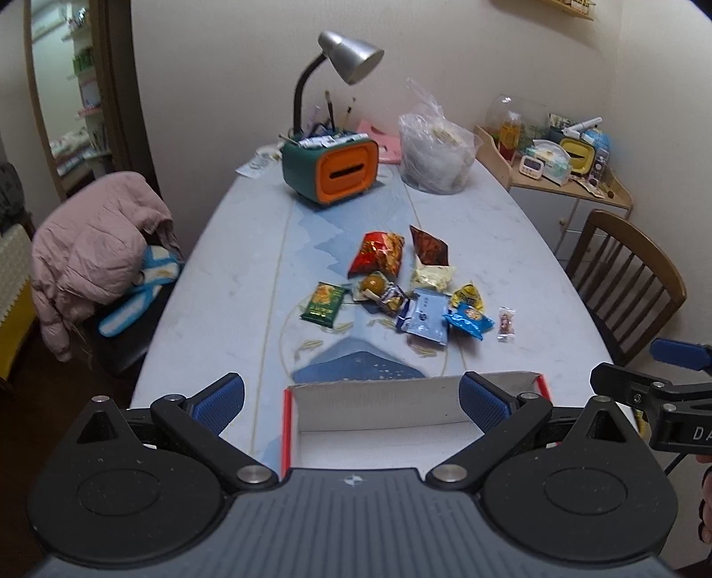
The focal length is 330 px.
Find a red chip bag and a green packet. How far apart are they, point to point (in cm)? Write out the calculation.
Red chip bag: pixel (377, 254), depth ≈ 55.5 cm
Green packet: pixel (324, 305), depth ≈ 52.3 cm
Offset in the image plane ≈ 12.1 cm
Depth offset = 55.5 − 52.3 = 3.2 cm
Total distance = √(offset in the image plane² + depth offset²) = √(12.1² + 3.2²) = 12.5 cm
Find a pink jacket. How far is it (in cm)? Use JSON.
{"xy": [89, 254], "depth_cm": 75.0}
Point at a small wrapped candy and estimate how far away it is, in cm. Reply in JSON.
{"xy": [506, 323], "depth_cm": 51.6}
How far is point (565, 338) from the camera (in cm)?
50.0
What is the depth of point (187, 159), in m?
1.119
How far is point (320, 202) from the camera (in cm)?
71.7
